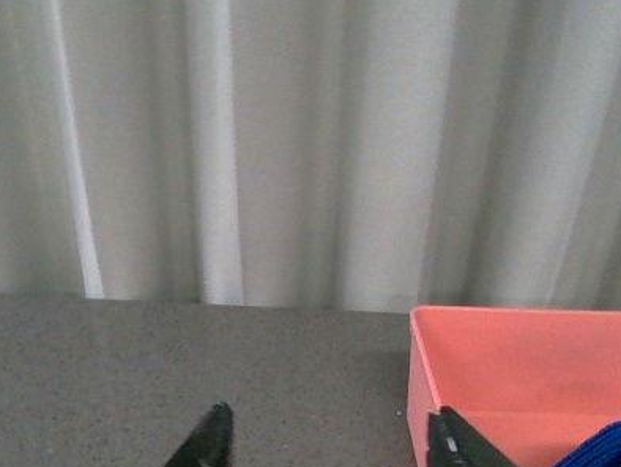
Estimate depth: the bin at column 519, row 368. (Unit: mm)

541mm.

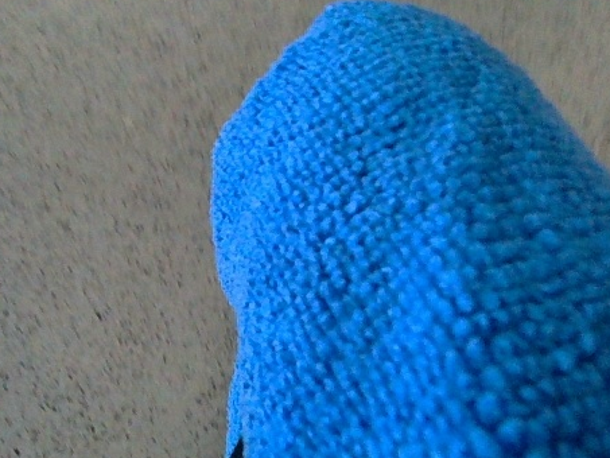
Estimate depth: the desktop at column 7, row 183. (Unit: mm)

273mm.

